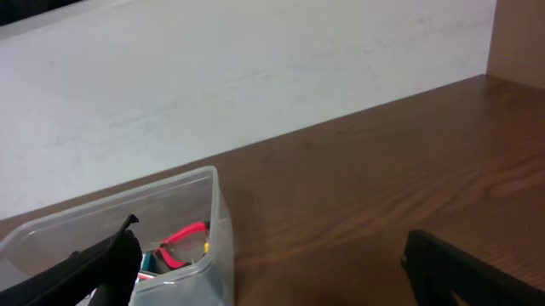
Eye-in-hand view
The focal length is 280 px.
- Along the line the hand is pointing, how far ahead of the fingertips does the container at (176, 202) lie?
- Around 28.2 cm forward.
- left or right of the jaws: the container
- Left, that's it.
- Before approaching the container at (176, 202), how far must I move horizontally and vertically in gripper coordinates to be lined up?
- Go 14.6 cm left and 17.7 cm down.
